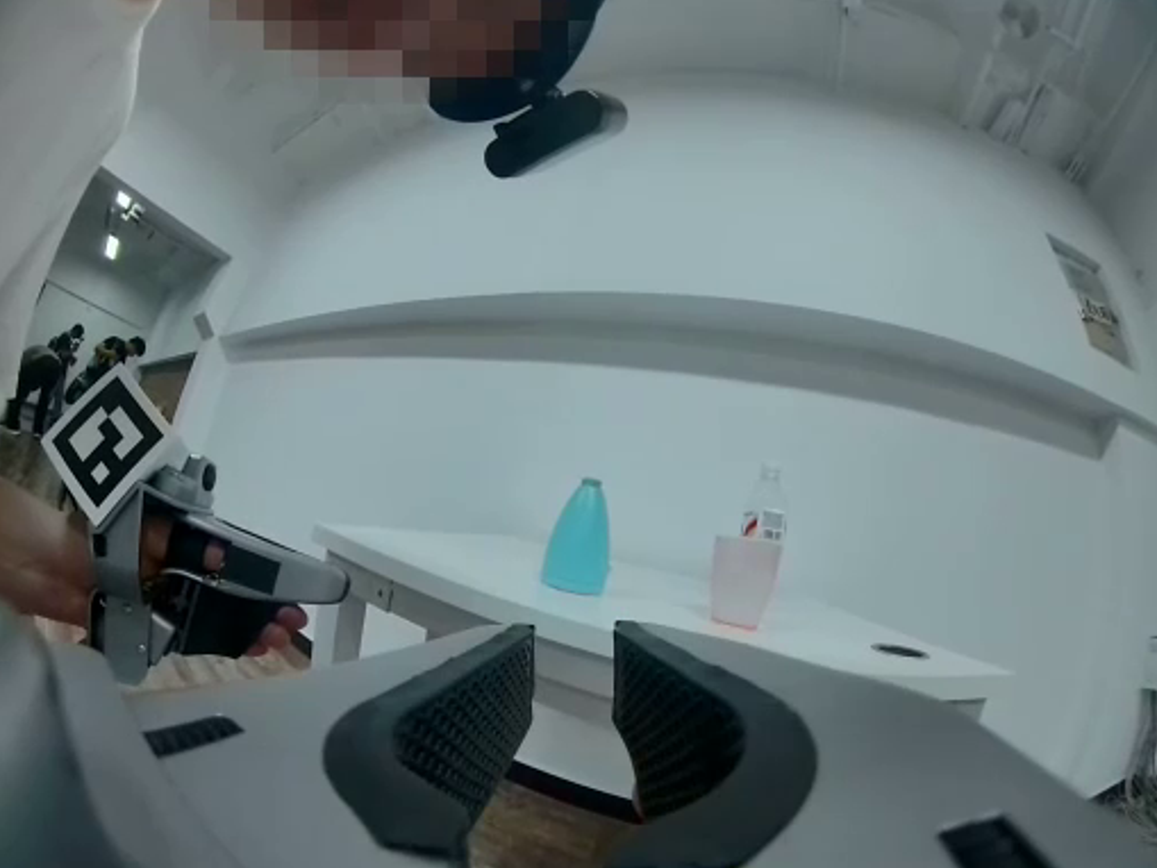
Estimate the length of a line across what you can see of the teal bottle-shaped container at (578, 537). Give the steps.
Real size ≈ 7.0 cm
Edges: (554, 530), (610, 541)
Apparent size = √((610 - 554)² + (541 - 530)²) = 57 px
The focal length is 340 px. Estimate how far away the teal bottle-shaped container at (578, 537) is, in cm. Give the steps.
Distance from the camera = focal length × real size / apparent size = 340 × 7.0 / 57 = 41.8 cm
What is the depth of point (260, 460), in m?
1.583
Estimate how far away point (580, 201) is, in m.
1.068
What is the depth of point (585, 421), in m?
1.043
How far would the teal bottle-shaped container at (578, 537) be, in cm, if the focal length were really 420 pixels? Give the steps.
Distance from the camera = focal length × real size / apparent size = 420 × 7.0 / 57 = 51.6 cm
